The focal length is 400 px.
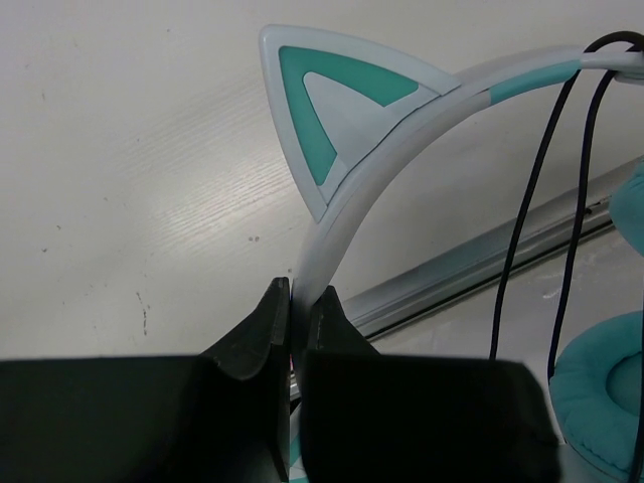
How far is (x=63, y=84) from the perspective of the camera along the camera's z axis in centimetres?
32.1

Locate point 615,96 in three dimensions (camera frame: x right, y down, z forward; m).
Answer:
(0.225, -0.114, 0.300)

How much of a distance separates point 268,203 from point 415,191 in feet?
0.396

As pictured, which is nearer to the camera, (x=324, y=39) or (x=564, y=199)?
(x=324, y=39)

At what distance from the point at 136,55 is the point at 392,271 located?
0.272 metres

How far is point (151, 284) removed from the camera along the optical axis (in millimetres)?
345

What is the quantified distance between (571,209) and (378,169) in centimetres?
28.0

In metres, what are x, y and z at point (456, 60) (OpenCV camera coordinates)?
(0.103, -0.142, 0.302)

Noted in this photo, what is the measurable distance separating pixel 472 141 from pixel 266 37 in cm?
25.5

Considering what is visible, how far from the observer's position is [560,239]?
12.59 inches

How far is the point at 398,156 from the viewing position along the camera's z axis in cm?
10.5

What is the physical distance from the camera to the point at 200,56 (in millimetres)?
312

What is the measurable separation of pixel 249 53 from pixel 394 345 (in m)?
0.267

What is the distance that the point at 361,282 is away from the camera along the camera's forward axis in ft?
1.100

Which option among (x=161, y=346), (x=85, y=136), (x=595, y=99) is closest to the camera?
(x=595, y=99)

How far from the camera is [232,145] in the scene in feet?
1.057

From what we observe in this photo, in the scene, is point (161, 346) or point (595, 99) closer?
point (595, 99)

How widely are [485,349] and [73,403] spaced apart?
35.0 centimetres

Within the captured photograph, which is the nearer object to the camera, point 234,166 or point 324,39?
point 324,39

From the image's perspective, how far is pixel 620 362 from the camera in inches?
6.24

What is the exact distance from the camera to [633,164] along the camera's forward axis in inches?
12.11

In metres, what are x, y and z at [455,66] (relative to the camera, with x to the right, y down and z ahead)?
(0.103, -0.138, 0.303)

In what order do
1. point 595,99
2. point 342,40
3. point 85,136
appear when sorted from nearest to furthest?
1. point 342,40
2. point 595,99
3. point 85,136
